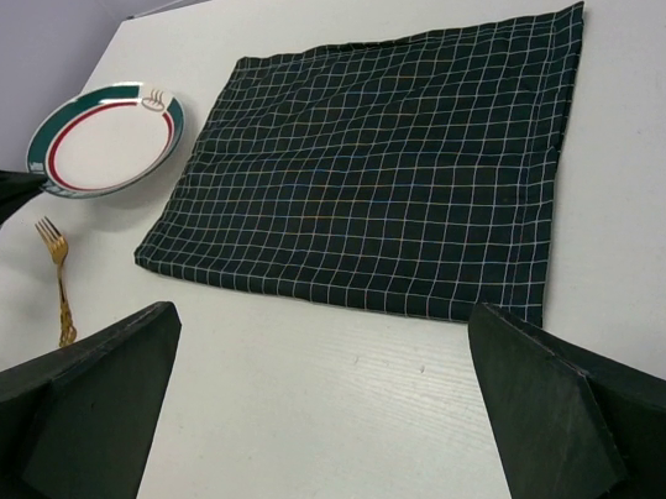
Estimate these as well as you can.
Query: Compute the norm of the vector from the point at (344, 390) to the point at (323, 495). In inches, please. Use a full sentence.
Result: The distance separating the point at (344, 390) and the point at (323, 495) is roughly 2.9 in.
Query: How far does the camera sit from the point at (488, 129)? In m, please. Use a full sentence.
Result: The point at (488, 129) is at a depth of 0.411 m.
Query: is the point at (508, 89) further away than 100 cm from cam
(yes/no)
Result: no
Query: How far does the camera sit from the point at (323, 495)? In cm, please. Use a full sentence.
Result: The z-distance from the camera to the point at (323, 495) is 34.2 cm.
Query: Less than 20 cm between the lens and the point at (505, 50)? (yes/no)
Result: no
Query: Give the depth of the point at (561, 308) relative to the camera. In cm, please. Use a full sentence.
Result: In this image, the depth of the point at (561, 308) is roughly 32.8 cm.
